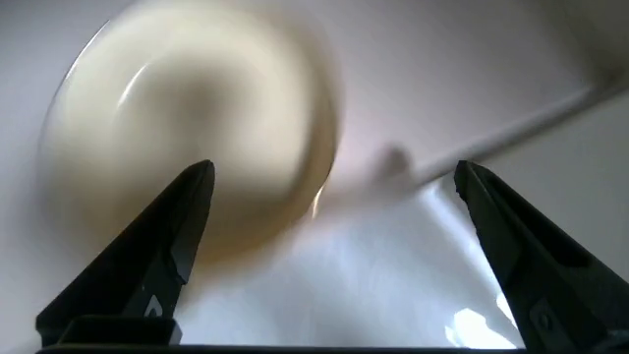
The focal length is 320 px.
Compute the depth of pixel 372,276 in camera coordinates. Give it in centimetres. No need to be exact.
52 centimetres
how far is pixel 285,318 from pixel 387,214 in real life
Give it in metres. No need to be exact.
0.23 metres
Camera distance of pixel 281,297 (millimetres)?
522 millimetres
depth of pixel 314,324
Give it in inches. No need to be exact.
20 inches
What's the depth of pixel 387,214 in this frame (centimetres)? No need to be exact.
53 centimetres
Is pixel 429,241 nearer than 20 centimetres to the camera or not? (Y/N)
N
